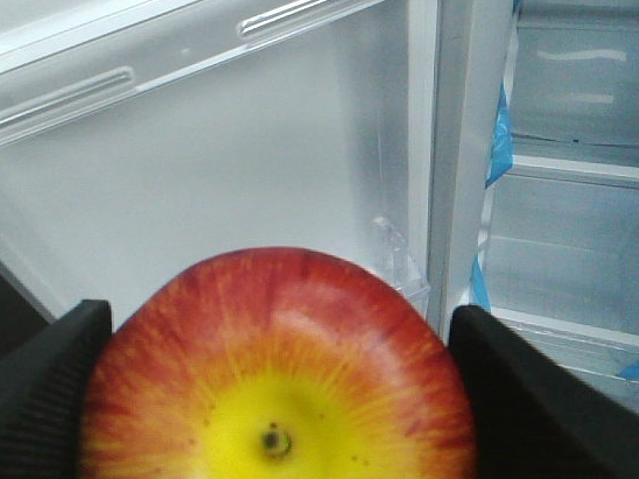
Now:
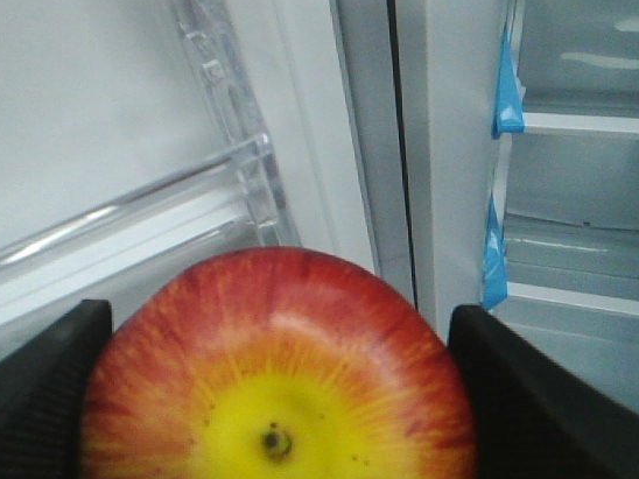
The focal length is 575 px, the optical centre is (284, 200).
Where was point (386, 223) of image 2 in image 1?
[448, 4]
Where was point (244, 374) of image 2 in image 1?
moved
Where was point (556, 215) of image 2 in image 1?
[550, 132]
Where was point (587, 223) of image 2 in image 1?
[576, 140]
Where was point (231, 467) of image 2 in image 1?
moved
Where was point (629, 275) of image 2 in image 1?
[612, 185]
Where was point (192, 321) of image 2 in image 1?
moved
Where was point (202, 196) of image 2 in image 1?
out of view
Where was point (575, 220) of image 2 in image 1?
[566, 138]
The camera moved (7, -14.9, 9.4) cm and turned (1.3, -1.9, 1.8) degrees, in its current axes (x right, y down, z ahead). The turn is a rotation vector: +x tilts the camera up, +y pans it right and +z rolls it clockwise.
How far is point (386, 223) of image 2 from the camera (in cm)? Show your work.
Same point in image 1: (448, 4)
Lens distortion: small
Without the rotation = (448, 4) rotated by (-1.3, 1.9, -1.8) degrees = (461, 11)
Parallax in y = 11 - 223 = -212 px
Pixels from centre = 11 - 200 = -189 px
Depth = (focal length · move down - pixels from centre · move ahead) / parallax = (575 · (-14.9) - (-189) · 9.4) / (-212) = (-8567.5 - (-1776.6)) / (-212) = -6790.9 / (-212) = 32.0 cm
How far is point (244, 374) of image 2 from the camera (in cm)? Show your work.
Same point in image 1: it moved, so can't triangulate
Estimated depth ≈ 9.2 cm
